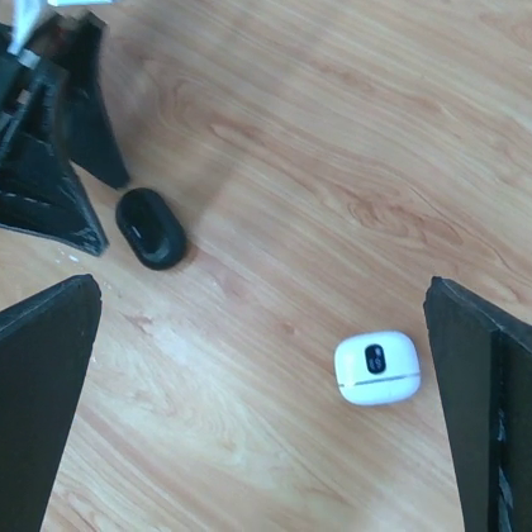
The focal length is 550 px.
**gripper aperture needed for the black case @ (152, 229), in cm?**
3.9

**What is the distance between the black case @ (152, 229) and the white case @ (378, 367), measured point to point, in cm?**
18.3

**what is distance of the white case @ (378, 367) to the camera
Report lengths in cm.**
34.7

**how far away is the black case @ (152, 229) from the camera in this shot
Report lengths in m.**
0.392

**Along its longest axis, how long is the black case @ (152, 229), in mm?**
67

